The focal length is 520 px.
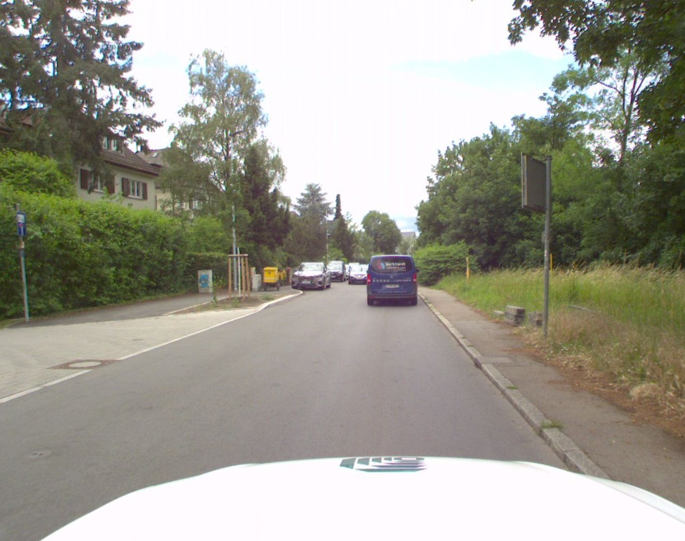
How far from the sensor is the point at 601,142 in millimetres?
22845

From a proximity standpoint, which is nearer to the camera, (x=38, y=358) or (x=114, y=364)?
(x=114, y=364)

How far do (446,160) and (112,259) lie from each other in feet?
171

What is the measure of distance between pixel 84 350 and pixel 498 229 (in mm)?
28190

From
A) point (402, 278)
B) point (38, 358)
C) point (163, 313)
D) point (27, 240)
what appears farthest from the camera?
point (402, 278)

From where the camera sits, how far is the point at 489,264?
36985 mm

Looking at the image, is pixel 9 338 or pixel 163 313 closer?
pixel 9 338

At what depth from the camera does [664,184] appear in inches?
732

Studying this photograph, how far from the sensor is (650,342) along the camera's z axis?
592 cm

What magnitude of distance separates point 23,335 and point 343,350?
7655mm

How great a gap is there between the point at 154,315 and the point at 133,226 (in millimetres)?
5797

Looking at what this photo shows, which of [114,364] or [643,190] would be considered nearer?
[114,364]

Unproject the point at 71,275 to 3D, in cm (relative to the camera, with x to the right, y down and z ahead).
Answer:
(-867, 13, 1725)

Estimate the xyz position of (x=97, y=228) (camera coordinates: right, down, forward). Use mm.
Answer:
(-8134, -1380, 17886)

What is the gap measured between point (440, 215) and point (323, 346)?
105 feet

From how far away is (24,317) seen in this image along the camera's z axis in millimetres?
15106

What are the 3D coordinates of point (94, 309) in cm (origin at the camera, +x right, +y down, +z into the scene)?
(-828, 128, 1804)

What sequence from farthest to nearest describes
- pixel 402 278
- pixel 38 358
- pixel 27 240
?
pixel 402 278 → pixel 27 240 → pixel 38 358

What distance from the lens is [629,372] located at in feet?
19.6

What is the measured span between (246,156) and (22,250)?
22.3 m

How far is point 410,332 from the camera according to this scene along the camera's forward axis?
1144 cm

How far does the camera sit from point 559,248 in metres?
28.9

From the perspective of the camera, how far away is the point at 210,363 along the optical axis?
8325 millimetres
